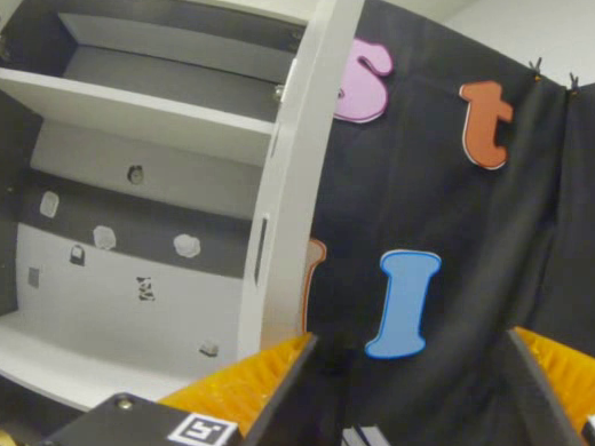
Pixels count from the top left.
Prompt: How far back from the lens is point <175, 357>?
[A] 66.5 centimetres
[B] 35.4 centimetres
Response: A

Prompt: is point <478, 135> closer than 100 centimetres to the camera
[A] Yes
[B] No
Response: A

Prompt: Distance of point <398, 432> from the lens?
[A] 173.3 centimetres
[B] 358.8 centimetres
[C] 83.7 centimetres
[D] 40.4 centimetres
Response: C

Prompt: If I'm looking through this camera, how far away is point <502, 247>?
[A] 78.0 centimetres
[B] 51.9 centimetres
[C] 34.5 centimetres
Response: A

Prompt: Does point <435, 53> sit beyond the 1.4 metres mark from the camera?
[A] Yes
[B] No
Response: B

